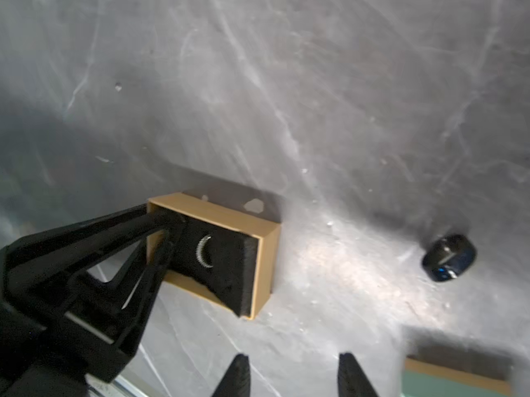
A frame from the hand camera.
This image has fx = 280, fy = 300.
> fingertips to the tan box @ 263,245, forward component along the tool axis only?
~64 mm.
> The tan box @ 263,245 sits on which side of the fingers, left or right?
Left.
